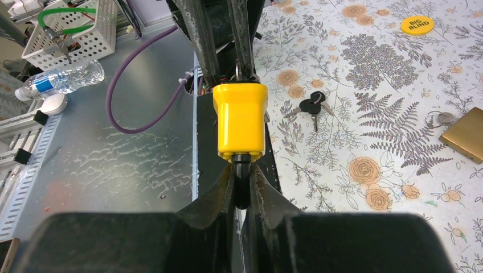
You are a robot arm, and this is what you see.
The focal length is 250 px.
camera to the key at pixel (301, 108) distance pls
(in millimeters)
Approximately 404 mm
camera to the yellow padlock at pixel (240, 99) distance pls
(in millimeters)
Approximately 120 mm
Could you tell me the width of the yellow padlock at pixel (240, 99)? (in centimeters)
Approximately 2.3 cm
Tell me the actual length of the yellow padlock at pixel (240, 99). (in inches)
Approximately 1.3 in
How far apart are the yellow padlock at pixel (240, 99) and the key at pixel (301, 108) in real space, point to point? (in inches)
Approximately 11.9 in
